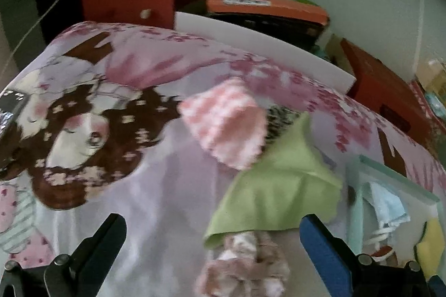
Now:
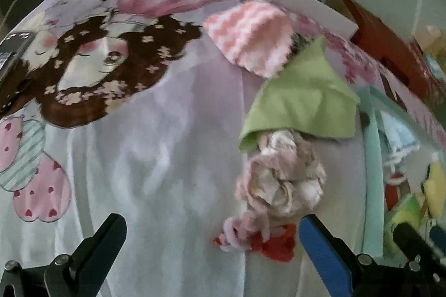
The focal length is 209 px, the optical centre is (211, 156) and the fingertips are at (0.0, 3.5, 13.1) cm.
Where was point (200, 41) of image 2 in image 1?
[180, 121]
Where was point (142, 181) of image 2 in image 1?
[115, 270]
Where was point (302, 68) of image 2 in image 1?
[279, 155]
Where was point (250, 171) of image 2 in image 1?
[207, 273]
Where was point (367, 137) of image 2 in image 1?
[351, 217]
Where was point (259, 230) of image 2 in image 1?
out of view
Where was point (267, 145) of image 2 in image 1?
[231, 245]
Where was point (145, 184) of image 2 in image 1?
[117, 273]
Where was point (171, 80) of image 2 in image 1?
[146, 170]
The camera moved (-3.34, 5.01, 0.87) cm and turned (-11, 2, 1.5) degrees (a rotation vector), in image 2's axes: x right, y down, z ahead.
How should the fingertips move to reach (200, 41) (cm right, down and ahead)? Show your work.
In image 1: (180, 121)
Lens distortion: too large to triangulate
Estimated depth ≈ 21.5 cm
Right of the camera ≈ -1.2 cm
Down from the camera ≈ -13.4 cm
Offset = (right, down, depth) - fingertips = (-1.2, -13.4, 21.5) - (0.0, 3.5, 13.1) = (-1.2, -16.9, 8.4) cm
Would the fingertips close on that exact spot? no
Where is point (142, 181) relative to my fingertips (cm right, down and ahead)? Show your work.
In image 1: (115, 270)
Lens distortion: too large to triangulate
Estimated depth ≈ 14.8 cm
Right of the camera ≈ -5.1 cm
Down from the camera ≈ 1.9 cm
Offset = (right, down, depth) - fingertips = (-5.1, 1.9, 14.8) - (0.0, 3.5, 13.1) = (-5.1, -1.6, 1.7) cm
Would the fingertips close on that exact spot? no
